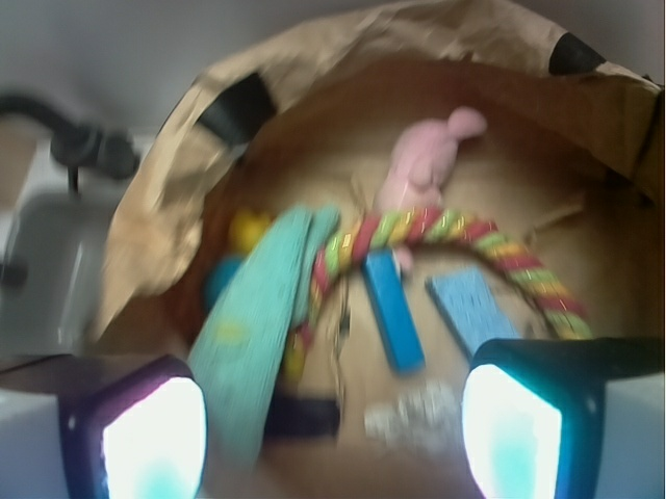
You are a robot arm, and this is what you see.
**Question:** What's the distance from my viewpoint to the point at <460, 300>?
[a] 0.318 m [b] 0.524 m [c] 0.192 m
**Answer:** c

